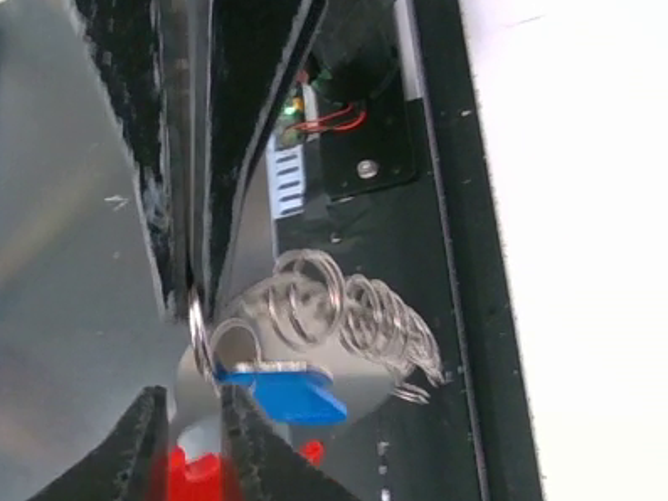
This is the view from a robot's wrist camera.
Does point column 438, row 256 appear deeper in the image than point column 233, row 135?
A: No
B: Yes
B
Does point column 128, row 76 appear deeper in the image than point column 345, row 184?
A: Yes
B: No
B
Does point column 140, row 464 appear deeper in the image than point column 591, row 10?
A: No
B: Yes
A
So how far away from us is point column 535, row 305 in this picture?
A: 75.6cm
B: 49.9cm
B
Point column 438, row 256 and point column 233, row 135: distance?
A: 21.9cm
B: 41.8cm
B
